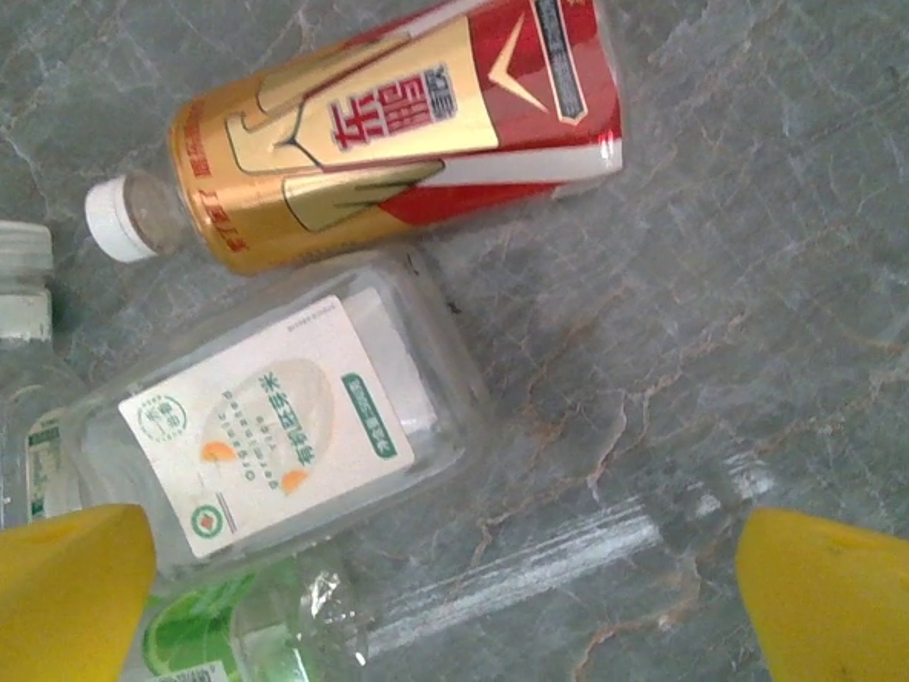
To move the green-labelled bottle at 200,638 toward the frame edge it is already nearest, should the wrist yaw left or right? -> right
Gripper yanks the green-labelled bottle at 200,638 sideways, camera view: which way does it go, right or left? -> right
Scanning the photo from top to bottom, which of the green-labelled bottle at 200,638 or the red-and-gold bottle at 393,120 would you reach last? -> the green-labelled bottle
